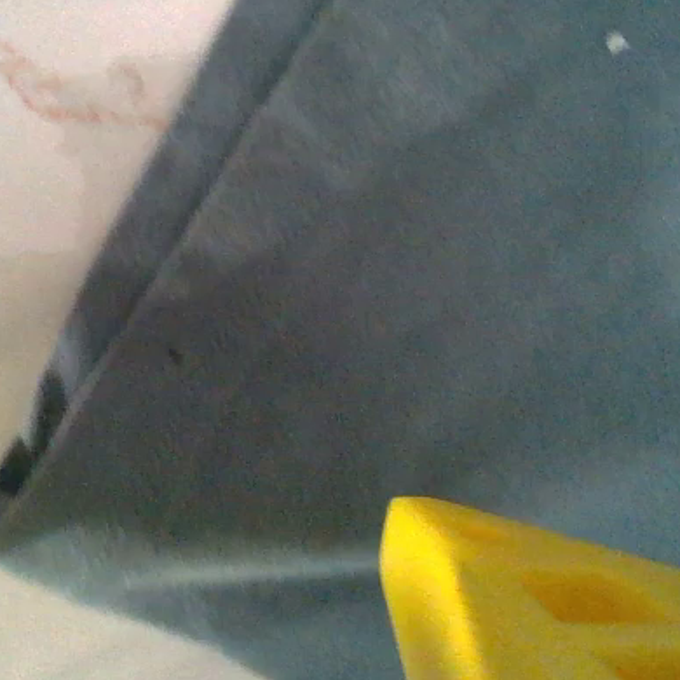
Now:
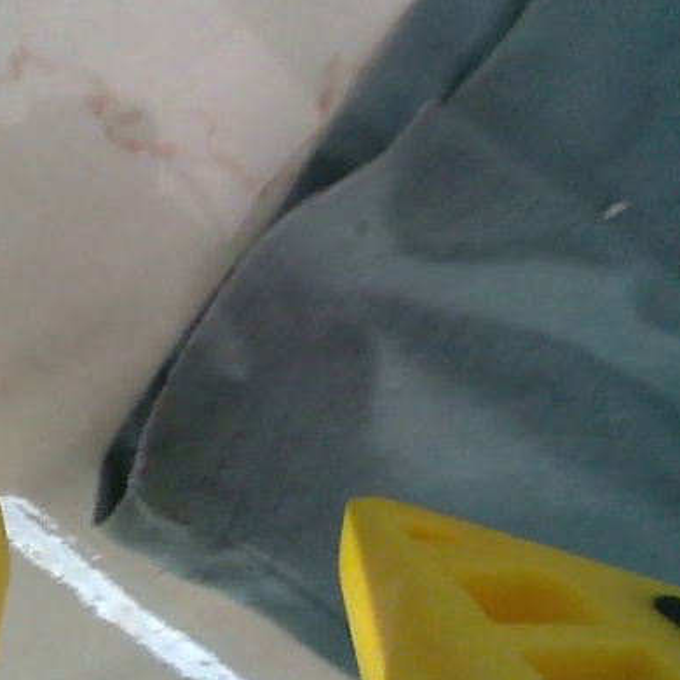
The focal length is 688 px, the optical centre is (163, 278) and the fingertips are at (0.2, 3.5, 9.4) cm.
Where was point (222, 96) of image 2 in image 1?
[147, 49]
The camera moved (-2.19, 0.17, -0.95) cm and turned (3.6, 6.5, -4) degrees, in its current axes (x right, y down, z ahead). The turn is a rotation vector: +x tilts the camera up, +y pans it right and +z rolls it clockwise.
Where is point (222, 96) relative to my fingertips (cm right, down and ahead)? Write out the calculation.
Match in image 1: (147, 49)
Lens distortion: small
Corrected for the turn = (147, 49) rotated by (-3.6, -6.5, 4) degrees = (84, 91)
Disparity in x = 84 - 222 = -138 px
Pixels from centre = 84 - 163 = -79 px
Depth = (focal length * move right - pixels from centre * move ahead) / disparity = (688 * (-2.19) - (-79) * (-0.95)) / (-138) = (-1506.72 - 75.05) / (-138) = -1581.77 / (-138) = 11.5 cm
Right of the camera = (x - centre x) * depth / focal length = (222 - 163) * 11.5 / 688 = 1.0 cm
Down from the camera = (y - centre y) * depth / focal length = (96 - 278) * 11.5 / 688 = -3.0 cm
From the fingertips = (right, down, depth) - fingertips = (1.0, -3.0, 11.5) - (0.2, 3.5, 9.4) = (0.8, -6.5, 2.1) cm
Between the fingers? no
